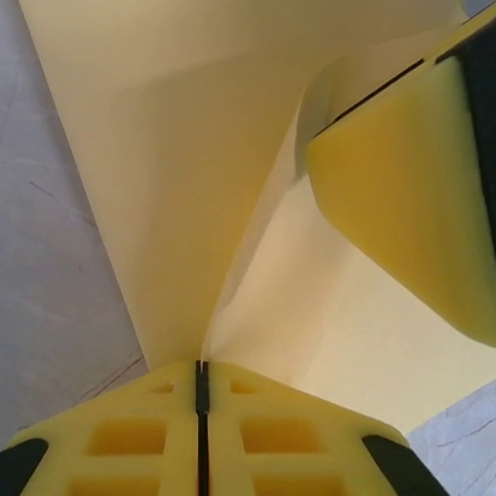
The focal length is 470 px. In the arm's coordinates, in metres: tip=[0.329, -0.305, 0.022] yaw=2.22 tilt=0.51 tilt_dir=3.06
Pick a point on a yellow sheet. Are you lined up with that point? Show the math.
Yellow sheet: at (185, 33)
Going straight down, the gripper lands at: (197, 382)
Gap right in the picture ≈ -0.003 m
Gap up in the picture ≈ 0.067 m
Picture right, in the arm's axes = (cos(yaw), sin(yaw)) = (cos(2.22), sin(2.22)) = (-0.605, 0.797)
Picture up, in the arm's axes = (-sin(yaw), cos(yaw)) = (-0.797, -0.605)
Move = gap right × picture right + gap up × picture up = -0.003 × (-0.605, 0.797) + 0.067 × (-0.797, -0.605) = (-0.052, -0.043) m
Goal = tip + move = (0.329, -0.305) + (-0.052, -0.043) = (0.277, -0.348) m
Distance to move = √((-0.052)² + (-0.043)²) = 0.067 m
Lined up (within 0.02 m)? 0.067 ≥ 0.02, so no
